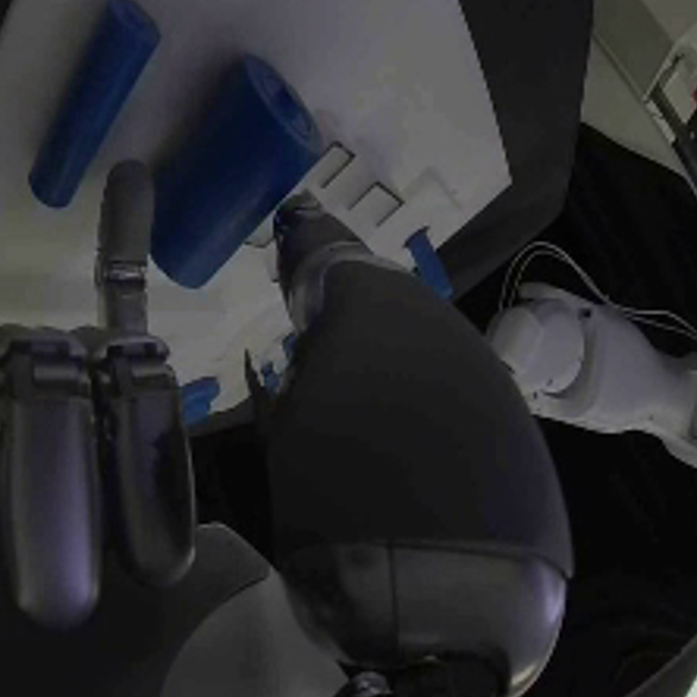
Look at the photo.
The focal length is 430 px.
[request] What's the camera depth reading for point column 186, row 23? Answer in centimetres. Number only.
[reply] 9
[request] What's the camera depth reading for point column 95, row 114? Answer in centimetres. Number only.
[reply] 8
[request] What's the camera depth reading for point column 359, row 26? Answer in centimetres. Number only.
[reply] 13
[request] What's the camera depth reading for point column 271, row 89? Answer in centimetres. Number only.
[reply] 11
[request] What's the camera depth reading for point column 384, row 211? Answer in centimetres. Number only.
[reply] 21
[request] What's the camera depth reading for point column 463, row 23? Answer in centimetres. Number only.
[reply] 16
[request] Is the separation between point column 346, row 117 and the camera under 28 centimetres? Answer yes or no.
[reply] yes
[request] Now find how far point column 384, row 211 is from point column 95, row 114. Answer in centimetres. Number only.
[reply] 15
